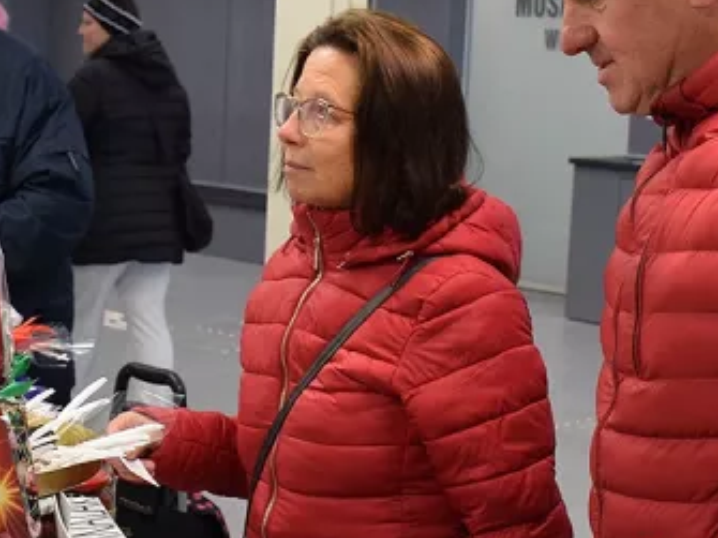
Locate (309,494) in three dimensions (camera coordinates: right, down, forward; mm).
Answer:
(-68, 303, 1963)

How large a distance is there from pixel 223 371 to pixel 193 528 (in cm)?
458

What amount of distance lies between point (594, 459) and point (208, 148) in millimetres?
9577

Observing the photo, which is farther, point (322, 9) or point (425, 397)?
point (322, 9)

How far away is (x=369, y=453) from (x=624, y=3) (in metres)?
0.70

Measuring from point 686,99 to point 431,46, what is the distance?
58 cm

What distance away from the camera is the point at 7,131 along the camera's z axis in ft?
11.0

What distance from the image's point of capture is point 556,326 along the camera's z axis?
8513 millimetres

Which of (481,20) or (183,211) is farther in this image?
(481,20)

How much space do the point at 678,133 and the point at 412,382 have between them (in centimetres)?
49

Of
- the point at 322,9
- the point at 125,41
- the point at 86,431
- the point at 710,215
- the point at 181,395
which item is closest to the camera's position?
the point at 710,215

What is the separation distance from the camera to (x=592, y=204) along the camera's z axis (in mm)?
8620

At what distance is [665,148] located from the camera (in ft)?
5.47

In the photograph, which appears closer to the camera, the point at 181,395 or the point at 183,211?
the point at 181,395

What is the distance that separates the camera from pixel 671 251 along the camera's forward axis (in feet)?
5.00

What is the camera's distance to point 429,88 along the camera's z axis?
2019 millimetres

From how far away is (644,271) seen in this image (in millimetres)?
1560

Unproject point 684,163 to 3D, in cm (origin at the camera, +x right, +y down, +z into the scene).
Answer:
(34, -11, 155)

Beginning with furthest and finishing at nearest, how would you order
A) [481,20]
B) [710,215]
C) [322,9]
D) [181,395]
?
1. [481,20]
2. [322,9]
3. [181,395]
4. [710,215]

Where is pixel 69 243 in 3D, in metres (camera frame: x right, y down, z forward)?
(-0.70, -0.06, 3.45)

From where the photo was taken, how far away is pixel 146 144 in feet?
18.0

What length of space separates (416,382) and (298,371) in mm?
191

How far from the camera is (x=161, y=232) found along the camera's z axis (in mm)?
5444
